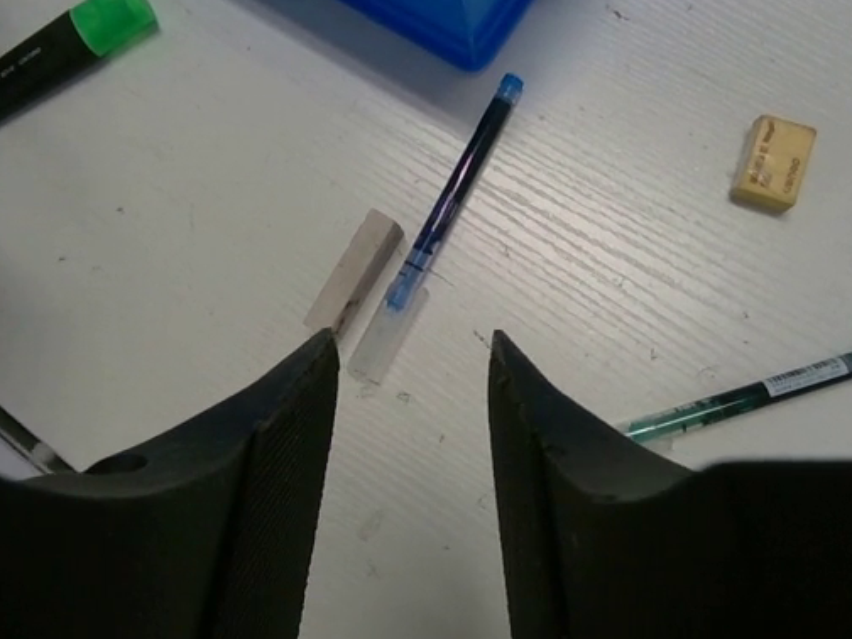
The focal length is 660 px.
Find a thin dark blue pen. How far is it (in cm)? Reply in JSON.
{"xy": [411, 276], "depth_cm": 27.2}
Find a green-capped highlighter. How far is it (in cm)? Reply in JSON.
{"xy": [114, 16], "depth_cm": 30.4}
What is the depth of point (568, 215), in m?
0.273
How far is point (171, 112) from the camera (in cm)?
30.7
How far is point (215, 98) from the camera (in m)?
0.305
